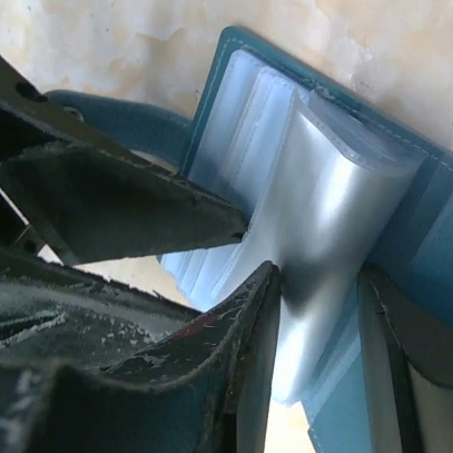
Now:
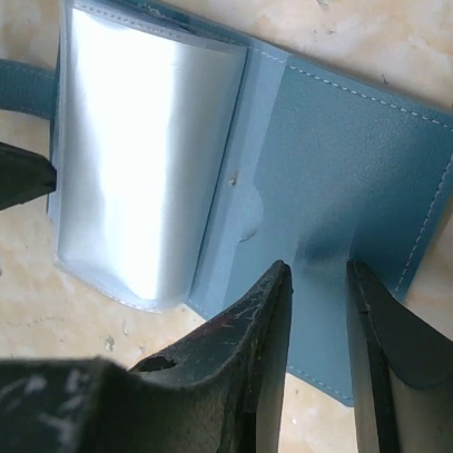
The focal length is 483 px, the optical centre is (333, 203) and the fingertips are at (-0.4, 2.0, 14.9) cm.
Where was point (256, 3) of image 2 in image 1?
[388, 83]
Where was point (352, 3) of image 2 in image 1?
out of view
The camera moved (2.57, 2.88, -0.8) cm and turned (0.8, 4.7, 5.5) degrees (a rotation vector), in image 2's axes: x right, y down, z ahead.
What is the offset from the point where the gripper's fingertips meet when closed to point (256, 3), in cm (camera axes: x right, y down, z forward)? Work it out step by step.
Same point in image 1: (388, 83)
Lens distortion: small
With the camera's turn undone = (388, 83) rotated by (-0.8, -4.7, -5.5) degrees = (337, 88)
Shift in y = 88 - 3 = 85 px
Pixels from centre = 88 - 203 = -115 px
Depth = (focal length × move down - pixels from centre × move ahead) / shift = (483 × 2.88 - (-115) × (-0.8)) / 85 = (1391.04 - 92) / 85 = 1299.04 / 85 = 15.3 cm
Right of the camera = (x - centre x) × depth / focal length = (256 - 333) × 15.3 / 483 = -2.4 cm
Down from the camera = (y - centre y) × depth / focal length = (3 - 203) × 15.3 / 483 = -6.3 cm
From the fingertips = (right, down, depth) - fingertips = (-2.4, -6.3, 15.3) - (-0.4, 2.0, 14.9) = (-2.0, -8.3, 0.4) cm
Between the fingers? no
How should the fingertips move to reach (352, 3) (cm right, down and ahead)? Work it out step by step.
Same point in image 1: out of view, so can't triangulate
Depth ≈ 13.8 cm
Right of the camera = (x - centre x) × depth / focal length = (352 - 333) × 13.8 / 483 = 0.5 cm
Down from the camera = (y - centre y) × depth / focal length = (3 - 203) × 13.8 / 483 = -5.7 cm
From the fingertips = (right, down, depth) - fingertips = (0.5, -5.7, 13.8) - (-0.4, 2.0, 14.9) = (0.9, -7.7, -1.1) cm
Between the fingers? no
